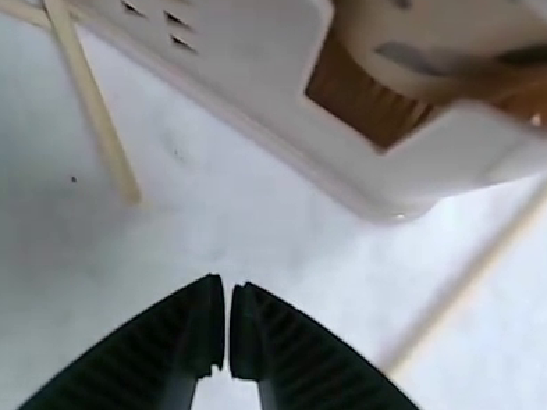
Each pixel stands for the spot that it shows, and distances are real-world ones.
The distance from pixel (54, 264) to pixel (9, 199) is 1.0 in.
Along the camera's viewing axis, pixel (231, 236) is 7.7 in out.
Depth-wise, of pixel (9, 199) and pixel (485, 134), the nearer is pixel (485, 134).
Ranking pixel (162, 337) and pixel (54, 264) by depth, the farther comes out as pixel (54, 264).
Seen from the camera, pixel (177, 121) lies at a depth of 7.8 in.
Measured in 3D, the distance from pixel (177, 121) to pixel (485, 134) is 4.7 in.
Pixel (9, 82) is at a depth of 7.7 in.
